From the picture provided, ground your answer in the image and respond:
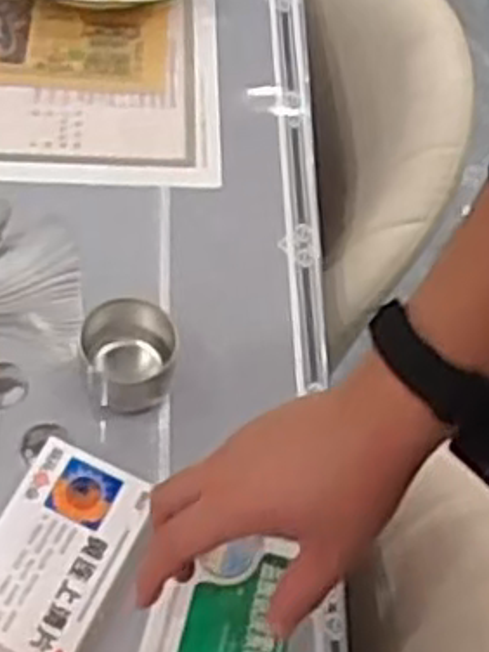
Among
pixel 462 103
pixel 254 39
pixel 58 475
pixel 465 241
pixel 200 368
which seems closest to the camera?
pixel 465 241

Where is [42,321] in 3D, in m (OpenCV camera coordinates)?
(-0.148, -0.003, 0.782)

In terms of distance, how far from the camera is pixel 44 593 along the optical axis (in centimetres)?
64.9

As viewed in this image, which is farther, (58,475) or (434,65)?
(434,65)

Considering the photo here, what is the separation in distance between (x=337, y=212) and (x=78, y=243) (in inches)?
10.77

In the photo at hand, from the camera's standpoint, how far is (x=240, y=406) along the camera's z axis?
0.777m

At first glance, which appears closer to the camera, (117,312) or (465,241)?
(465,241)

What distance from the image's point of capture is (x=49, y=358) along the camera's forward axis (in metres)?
0.766

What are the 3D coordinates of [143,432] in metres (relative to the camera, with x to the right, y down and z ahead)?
(-0.070, 0.074, 0.749)

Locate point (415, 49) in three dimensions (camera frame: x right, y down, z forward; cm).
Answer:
(14.6, -23.8, 94.0)

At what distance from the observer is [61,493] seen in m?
0.679

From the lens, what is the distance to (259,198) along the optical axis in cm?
86.7

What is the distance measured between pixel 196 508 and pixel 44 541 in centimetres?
14.8

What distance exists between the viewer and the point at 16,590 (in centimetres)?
64.6

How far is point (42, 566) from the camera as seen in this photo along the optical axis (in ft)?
2.155

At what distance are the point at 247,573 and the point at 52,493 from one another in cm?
13.3

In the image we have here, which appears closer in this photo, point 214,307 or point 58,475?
point 58,475

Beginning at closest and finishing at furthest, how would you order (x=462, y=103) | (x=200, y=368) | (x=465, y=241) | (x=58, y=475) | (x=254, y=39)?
(x=465, y=241)
(x=58, y=475)
(x=200, y=368)
(x=462, y=103)
(x=254, y=39)

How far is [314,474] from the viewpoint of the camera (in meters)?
0.537

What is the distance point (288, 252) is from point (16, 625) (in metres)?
0.351

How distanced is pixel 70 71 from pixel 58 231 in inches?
6.87

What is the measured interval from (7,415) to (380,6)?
1.654 ft

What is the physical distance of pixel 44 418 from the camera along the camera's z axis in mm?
742
